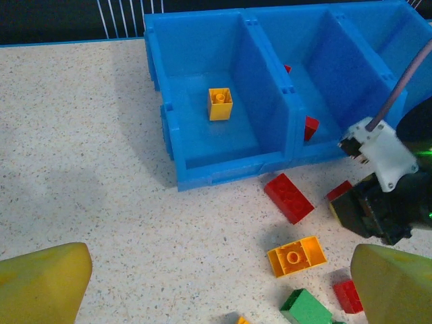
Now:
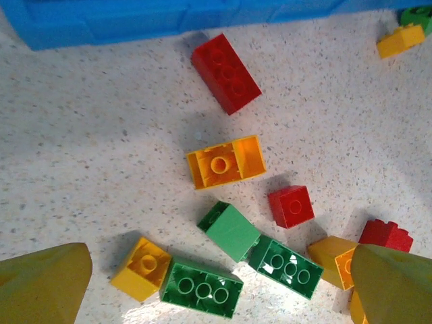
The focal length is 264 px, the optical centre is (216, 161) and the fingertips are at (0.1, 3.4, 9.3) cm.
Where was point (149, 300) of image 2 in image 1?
out of view
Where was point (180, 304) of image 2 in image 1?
out of view
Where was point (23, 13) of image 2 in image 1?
[185, 175]
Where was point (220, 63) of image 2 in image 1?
[284, 191]
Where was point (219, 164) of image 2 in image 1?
[293, 256]
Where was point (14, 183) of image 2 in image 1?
[158, 273]
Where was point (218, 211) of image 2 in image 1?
[295, 296]
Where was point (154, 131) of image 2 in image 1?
[243, 237]
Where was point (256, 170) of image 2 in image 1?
[320, 260]
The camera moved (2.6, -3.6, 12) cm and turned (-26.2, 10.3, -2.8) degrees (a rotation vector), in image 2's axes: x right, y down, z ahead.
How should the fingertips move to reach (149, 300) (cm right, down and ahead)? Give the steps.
Match in image 1: out of view, so can't triangulate
Depth ~ 22.2 cm
Right of the camera = (x - centre x) * depth / focal length = (149 - 216) * 22.2 / 264 = -5.6 cm
Down from the camera = (y - centre y) * depth / focal length = (300 - 161) * 22.2 / 264 = 11.7 cm
From the fingertips = (right, down, depth) - fingertips = (-5.6, 11.7, 22.2) - (0.1, 3.4, 9.3) = (-5.7, 8.3, 12.9) cm
If I closed now, would that point be between the fingertips? no
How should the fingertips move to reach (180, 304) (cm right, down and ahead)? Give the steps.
Match in image 1: out of view, so can't triangulate
Depth ~ 20.8 cm
Right of the camera = (x - centre x) * depth / focal length = (180 - 216) * 20.8 / 264 = -2.8 cm
Down from the camera = (y - centre y) * depth / focal length = (304 - 161) * 20.8 / 264 = 11.3 cm
From the fingertips = (right, down, depth) - fingertips = (-2.8, 11.3, 20.8) - (0.1, 3.4, 9.3) = (-2.9, 7.9, 11.5) cm
If I closed now, would that point be between the fingertips? no
